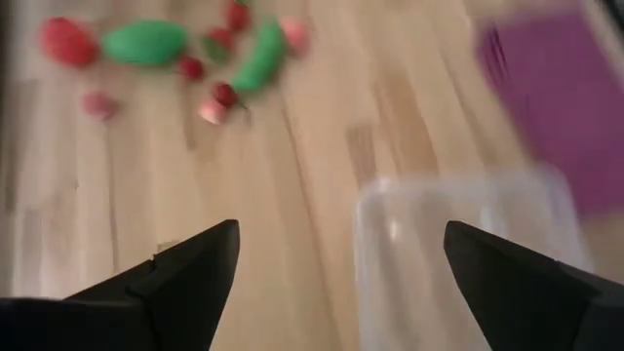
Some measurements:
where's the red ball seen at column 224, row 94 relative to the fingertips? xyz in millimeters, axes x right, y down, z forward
-107, -110, 229
